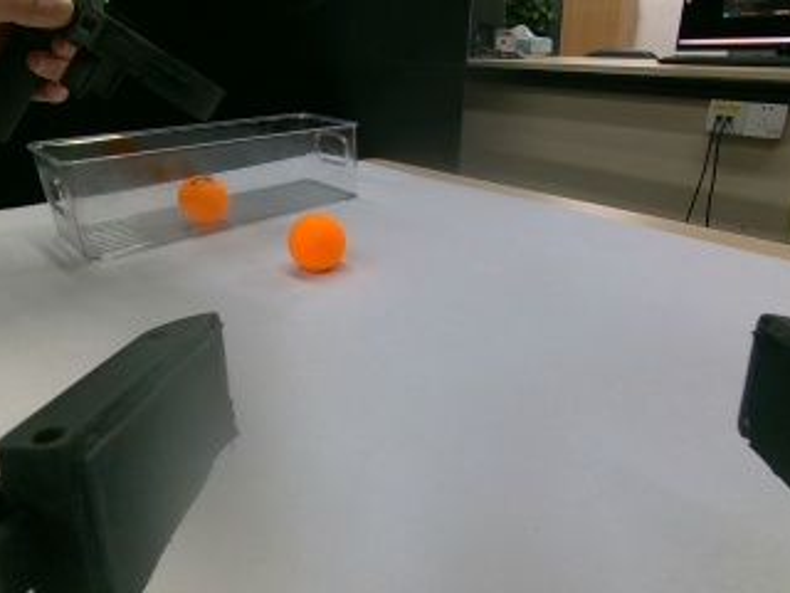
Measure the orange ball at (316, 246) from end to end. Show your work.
Physical size ≈ 3.9 cm
Edges: (316, 213), (316, 270)
Size in pixels = 270 - 213 = 57 px
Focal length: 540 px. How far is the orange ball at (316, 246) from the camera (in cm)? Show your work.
Depth = focal length · physical size / size in pixels = 540 · 3.9 / 57 = 36.9 cm
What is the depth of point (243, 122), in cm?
51.9
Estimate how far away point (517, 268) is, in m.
0.377
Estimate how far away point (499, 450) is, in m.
0.212
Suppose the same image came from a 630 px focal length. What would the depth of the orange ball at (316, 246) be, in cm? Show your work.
Depth = focal length · physical size / size in pixels = 630 · 3.9 / 57 = 43.1 cm
